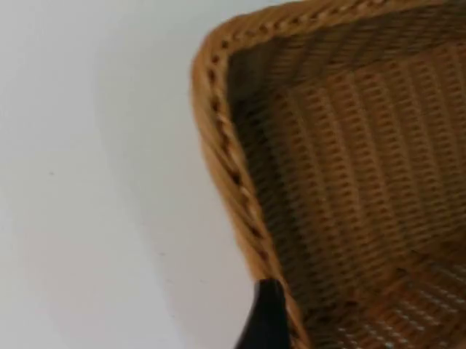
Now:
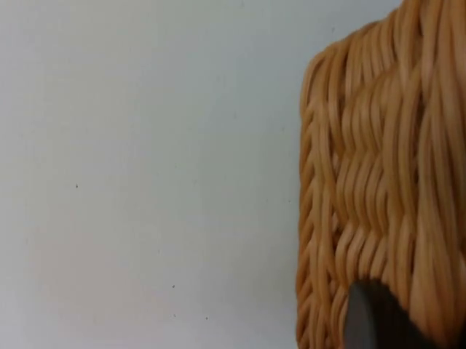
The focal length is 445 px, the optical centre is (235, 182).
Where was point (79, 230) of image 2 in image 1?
[71, 217]
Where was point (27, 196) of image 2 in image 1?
[19, 192]
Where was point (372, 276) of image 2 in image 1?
moved
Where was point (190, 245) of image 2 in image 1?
[178, 219]
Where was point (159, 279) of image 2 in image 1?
[153, 254]
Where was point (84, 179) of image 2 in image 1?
[67, 172]
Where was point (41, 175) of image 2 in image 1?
[28, 173]
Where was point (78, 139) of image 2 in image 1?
[56, 137]
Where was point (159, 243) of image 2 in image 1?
[148, 220]
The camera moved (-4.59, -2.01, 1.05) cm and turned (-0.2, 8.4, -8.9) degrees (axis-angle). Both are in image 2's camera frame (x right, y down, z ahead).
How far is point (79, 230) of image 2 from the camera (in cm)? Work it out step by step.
In image 1: (71, 217)
Lens distortion: small
With the camera's turn undone = (71, 217) rotated by (0.2, -8.4, 8.9) degrees = (-11, 185)
Shift in x = -11 - 79 = -90 px
Pixels from centre = -11 - 235 = -246 px
Depth = (focal length × move right - pixels from centre × move ahead) / shift = (445 × (-4.59) - (-246) × 1.05) / (-90) = (-2042.55 - (-258.3)) / (-90) = -1784.25 / (-90) = 19.8 cm
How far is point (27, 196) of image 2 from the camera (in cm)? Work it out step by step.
In image 1: (19, 192)
Lens distortion: small
With the camera's turn undone = (19, 192) rotated by (0.2, -8.4, 8.9) degrees = (-67, 149)
Shift in x = -67 - 27 = -94 px
Pixels from centre = -67 - 235 = -302 px
Depth = (focal length × move right - pixels from centre × move ahead) / shift = (445 × (-4.59) - (-302) × 1.05) / (-94) = (-2042.55 - (-317.1)) / (-94) = -1725.45 / (-94) = 18.4 cm
